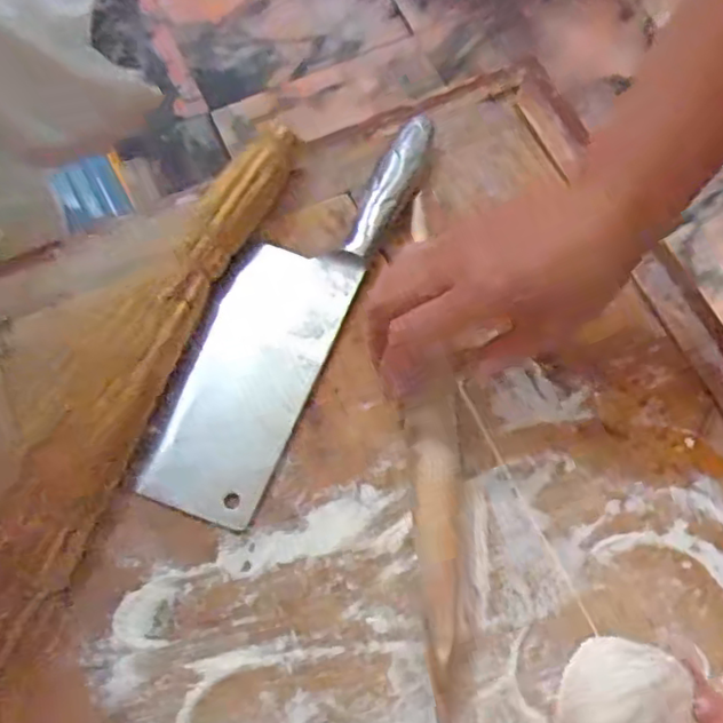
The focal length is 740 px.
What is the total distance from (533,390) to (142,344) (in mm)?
235

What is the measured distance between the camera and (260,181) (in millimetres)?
478

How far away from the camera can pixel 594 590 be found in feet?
1.34

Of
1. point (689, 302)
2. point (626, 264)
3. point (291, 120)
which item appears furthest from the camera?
point (291, 120)

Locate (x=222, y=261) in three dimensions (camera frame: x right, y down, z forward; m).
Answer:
(-0.088, -0.063, 0.469)

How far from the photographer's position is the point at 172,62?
1.28 metres

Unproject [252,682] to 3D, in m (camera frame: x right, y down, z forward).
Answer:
(-0.059, 0.173, 0.399)

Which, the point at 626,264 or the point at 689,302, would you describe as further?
the point at 689,302

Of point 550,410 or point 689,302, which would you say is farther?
point 689,302

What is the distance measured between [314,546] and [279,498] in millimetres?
34

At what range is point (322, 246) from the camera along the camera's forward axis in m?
0.50

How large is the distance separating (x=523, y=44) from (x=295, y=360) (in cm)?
109.0

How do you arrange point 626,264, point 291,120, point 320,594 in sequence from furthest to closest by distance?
point 291,120 → point 320,594 → point 626,264

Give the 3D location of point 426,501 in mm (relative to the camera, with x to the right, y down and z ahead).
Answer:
(35, 76, 403)

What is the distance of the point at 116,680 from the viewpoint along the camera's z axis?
402 millimetres

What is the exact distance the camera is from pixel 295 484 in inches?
17.13

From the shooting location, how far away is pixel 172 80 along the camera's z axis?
126.3 cm

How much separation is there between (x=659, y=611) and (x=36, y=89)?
1.679 ft

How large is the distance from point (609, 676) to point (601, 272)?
7.43 inches

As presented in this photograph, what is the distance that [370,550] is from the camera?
16.58 inches

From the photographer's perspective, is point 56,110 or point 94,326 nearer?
point 94,326

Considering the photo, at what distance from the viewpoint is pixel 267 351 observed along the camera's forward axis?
459mm
